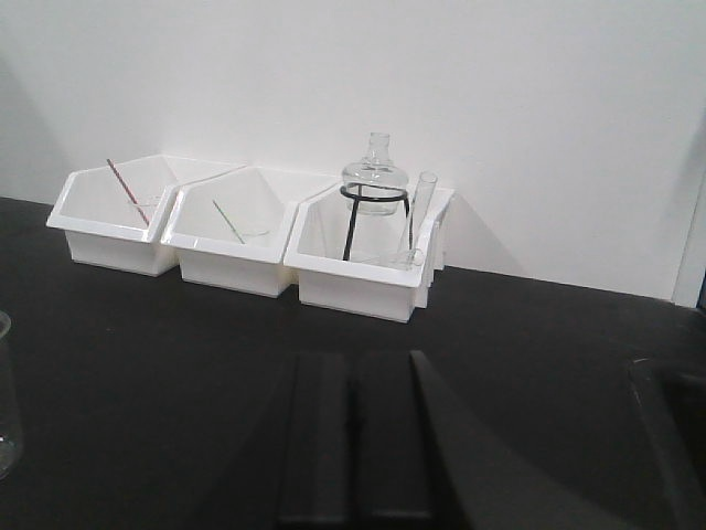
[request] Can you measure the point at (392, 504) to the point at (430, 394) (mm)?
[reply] Roughly 27 mm in a straight line.
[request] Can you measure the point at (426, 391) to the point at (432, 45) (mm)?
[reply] Roughly 667 mm in a straight line.
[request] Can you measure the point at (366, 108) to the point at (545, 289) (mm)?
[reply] Roughly 337 mm in a straight line.
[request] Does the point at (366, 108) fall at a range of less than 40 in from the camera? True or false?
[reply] True.
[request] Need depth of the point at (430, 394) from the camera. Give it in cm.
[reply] Around 9.7 cm.
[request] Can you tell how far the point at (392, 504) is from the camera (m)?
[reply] Depth: 0.072 m.
